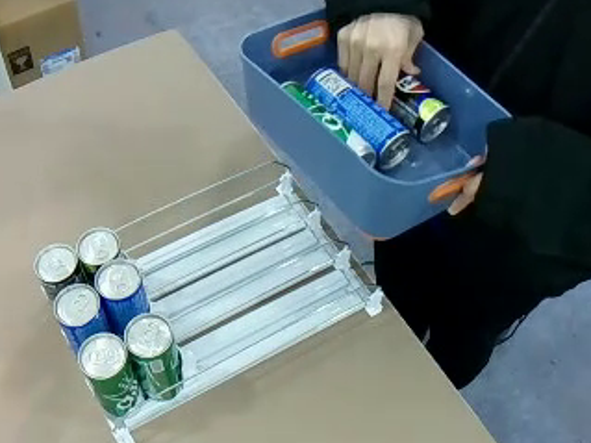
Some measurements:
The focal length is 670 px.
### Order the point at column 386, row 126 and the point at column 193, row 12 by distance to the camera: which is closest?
the point at column 386, row 126

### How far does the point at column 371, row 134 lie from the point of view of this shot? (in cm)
69.1 cm

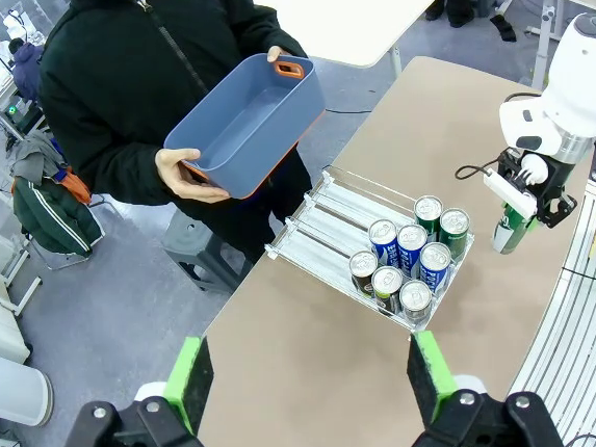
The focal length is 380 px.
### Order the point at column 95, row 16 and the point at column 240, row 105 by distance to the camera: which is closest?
the point at column 95, row 16

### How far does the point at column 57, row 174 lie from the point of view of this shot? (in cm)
187.4 cm

